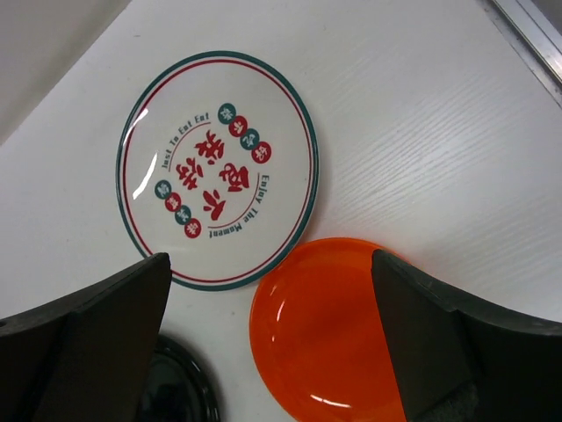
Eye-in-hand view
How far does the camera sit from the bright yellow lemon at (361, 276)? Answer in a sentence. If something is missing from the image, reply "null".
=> null
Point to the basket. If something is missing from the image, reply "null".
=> null
If you measured straight from the orange plate at (343, 338) to the spot at (38, 343) with a ruler, what would you get? Answer in a sentence. If something is missing from the image, reply "null".
=> My estimate is 22.7cm.
Looking at this photo, is the spot at (74, 321) or the spot at (234, 249) farther from where the picture was taken? Tell me briefly.
=> the spot at (234, 249)
